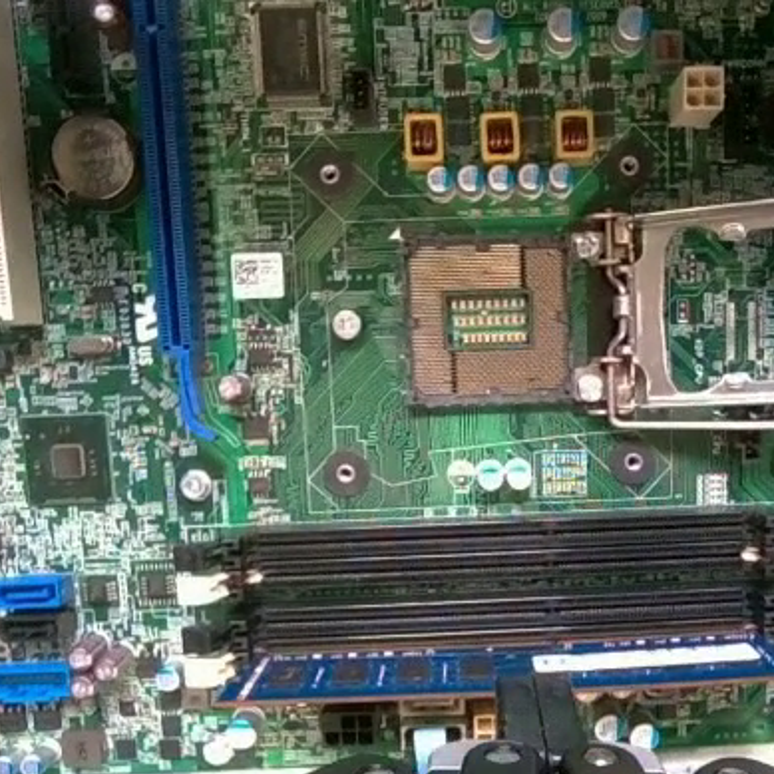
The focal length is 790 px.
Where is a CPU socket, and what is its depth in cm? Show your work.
Location: (486, 321)
Endpoints: (488, 241), (488, 404)
Size in pixels = 404 - 241 = 163 px
Physical size ≈ 4.1 cm
Distance = focal length × physical size / size in pixels = 790 × 4.1 / 163 = 19.9 cm
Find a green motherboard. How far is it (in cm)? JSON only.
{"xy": [339, 359], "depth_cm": 20.2}
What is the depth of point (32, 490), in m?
0.203
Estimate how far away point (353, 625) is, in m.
0.205
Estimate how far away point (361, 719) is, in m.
0.203
